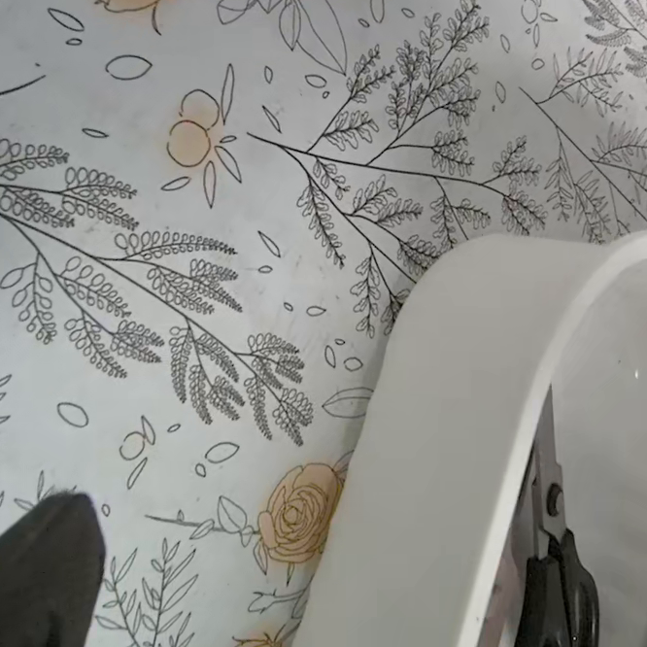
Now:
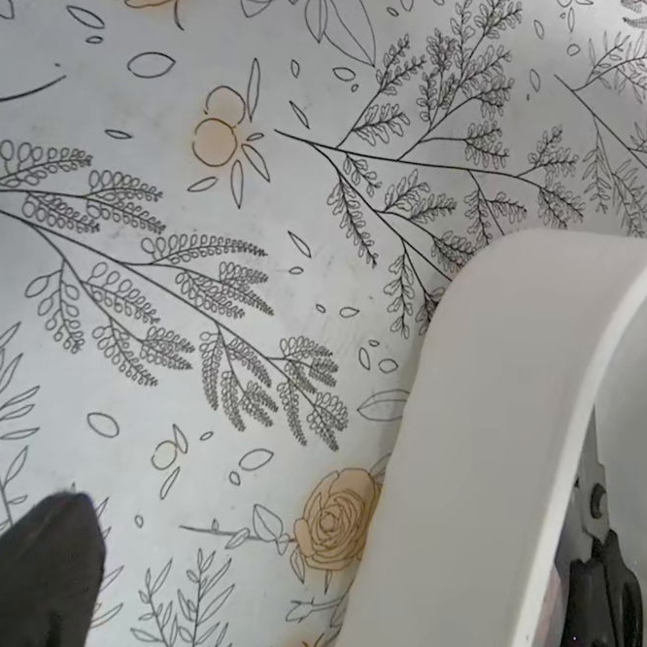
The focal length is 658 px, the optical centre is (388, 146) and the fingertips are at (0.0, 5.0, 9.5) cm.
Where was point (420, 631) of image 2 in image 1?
[376, 619]
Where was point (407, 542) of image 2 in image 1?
[367, 536]
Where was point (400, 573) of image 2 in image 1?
[360, 567]
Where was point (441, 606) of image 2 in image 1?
[397, 594]
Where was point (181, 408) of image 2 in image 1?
[149, 400]
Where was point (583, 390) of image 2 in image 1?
[533, 389]
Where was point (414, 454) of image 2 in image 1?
[376, 450]
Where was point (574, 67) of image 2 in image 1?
[538, 81]
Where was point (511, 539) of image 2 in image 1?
[465, 534]
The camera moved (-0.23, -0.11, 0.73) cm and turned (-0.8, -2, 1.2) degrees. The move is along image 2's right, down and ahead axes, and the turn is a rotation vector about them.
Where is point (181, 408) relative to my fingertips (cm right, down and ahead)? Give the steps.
In image 1: (149, 400)
Lens distortion: small
With the camera's turn undone = (149, 400) rotated by (0.8, 2, -1.2) degrees = (181, 391)
Shift in y = 391 - 408 = -17 px
Pixels from centre = 391 - 146 = 245 px
Depth = (focal length · move down - pixels from centre · move ahead) / shift = (658 · (-0.11) - 245 · 0.73) / (-17) = (-72.38 - 178.85) / (-17) = -251.23 / (-17) = 14.8 cm
Right of the camera ≈ -4.7 cm
Down from the camera ≈ 5.5 cm
Offset = (right, down, depth) - fingertips = (-4.7, 5.5, 14.8) - (0.0, 5.0, 9.5) = (-4.7, 0.5, 5.3) cm
Between the fingers? no
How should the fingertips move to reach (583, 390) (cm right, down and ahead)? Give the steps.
In image 1: (533, 389)
Lens distortion: small
With the camera's turn undone = (533, 389) rotated by (0.8, 2, -1.2) degrees = (561, 377)
Shift in x = 561 - 583 = -22 px
Pixels from centre = 561 - 388 = 173 px
Depth = (focal length · move right - pixels from centre · move ahead) / shift = (658 · (-0.23) - 173 · 0.73) / (-22) = (-151.34 - 126.29) / (-22) = -277.63 / (-22) = 12.6 cm
Right of the camera ≈ 3.7 cm
Down from the camera ≈ 4.4 cm
Offset = (right, down, depth) - fingertips = (3.7, 4.4, 12.6) - (0.0, 5.0, 9.5) = (3.7, -0.6, 3.1) cm
Between the fingers? no
